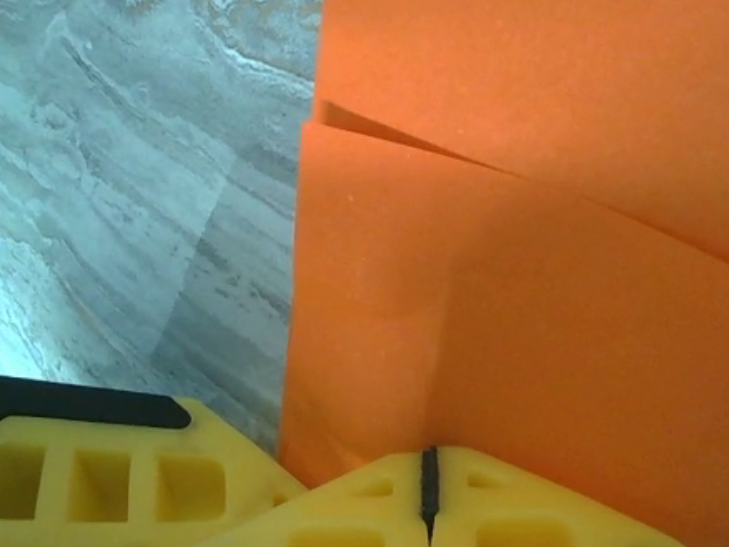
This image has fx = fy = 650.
**Looking at this photo, what's the depth of the point at (x=446, y=246)? [cm] Answer in a sentence.**
From the look of it, the point at (x=446, y=246) is 8.3 cm from the camera.

**Estimate how far from the lens the point at (x=160, y=531) is. [cm] Answer in a sentence.**
The distance between the lens and the point at (x=160, y=531) is 9.5 cm.

**If I drew a straight line from the point at (x=473, y=542) to the point at (x=506, y=105), how long would it be? [cm] Answer in a sentence.**
The point at (x=473, y=542) and the point at (x=506, y=105) sit about 4.7 cm from each other.

**Assess if the point at (x=208, y=371) is at a larger distance from the camera than the point at (x=506, y=105). Write 1 for yes and 0 for no.**
1

**What's the straight distance from the point at (x=446, y=246) over to the point at (x=546, y=35)? [cm] Answer in a sentence.**
Between the point at (x=446, y=246) and the point at (x=546, y=35), the distance is 2.9 cm.

**At what distance from the camera does the point at (x=553, y=389) appear? [cm] Answer in a sentence.**
The distance from the camera to the point at (x=553, y=389) is 8.0 cm.

**What is the depth value of the point at (x=473, y=542)? [cm] Answer in a sentence.**
From the lens, the point at (x=473, y=542) is about 6.7 cm away.

